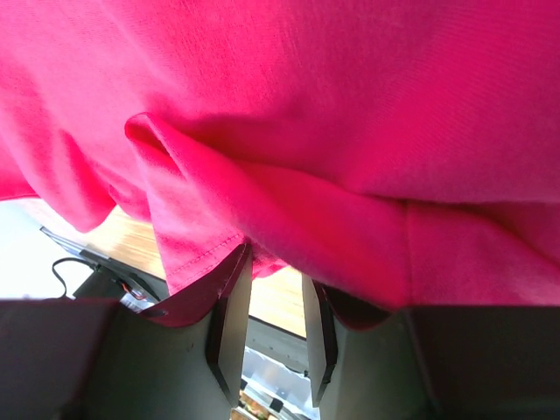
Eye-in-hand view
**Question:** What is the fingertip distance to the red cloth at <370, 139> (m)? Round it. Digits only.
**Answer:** 0.08

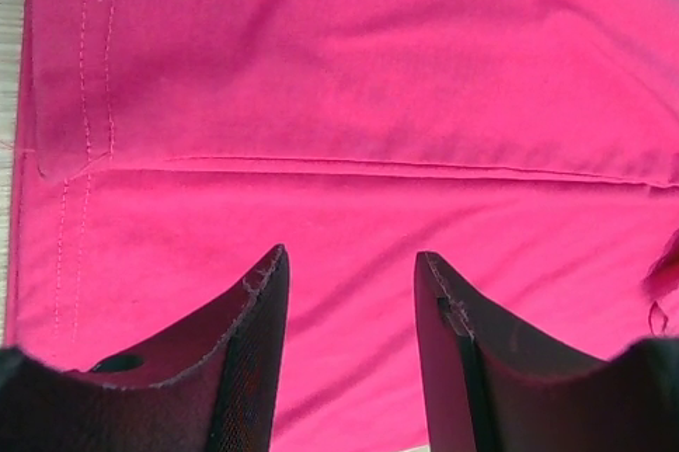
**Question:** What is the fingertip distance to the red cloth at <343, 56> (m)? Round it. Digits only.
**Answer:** 0.08

